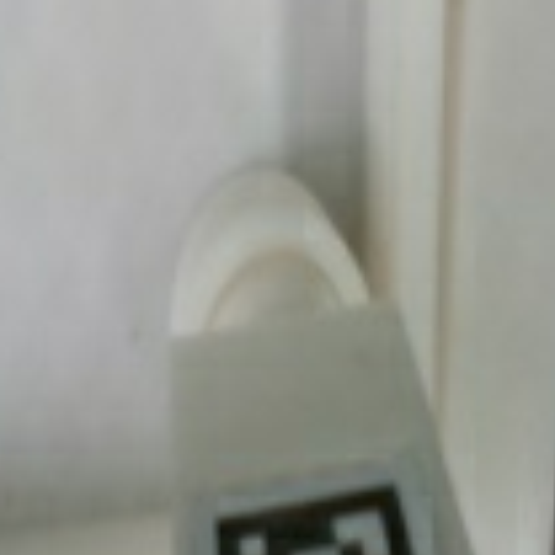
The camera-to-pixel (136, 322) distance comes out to 15cm.
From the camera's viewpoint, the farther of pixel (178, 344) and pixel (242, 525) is pixel (178, 344).
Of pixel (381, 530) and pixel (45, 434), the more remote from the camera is pixel (45, 434).
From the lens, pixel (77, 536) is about 15cm away.
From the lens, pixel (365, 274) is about 15cm away.
